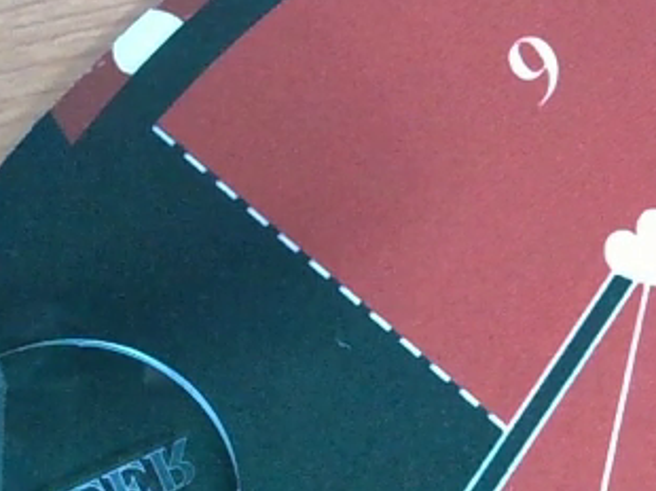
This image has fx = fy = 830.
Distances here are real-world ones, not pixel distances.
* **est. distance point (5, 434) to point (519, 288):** 9.8 centimeters
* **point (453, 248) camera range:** 16.0 centimeters
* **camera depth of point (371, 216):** 15.8 centimeters
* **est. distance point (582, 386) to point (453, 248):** 3.8 centimeters
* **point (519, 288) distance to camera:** 16.1 centimeters
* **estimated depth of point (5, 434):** 14.5 centimeters
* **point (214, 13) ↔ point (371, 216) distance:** 4.8 centimeters
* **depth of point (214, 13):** 15.6 centimeters
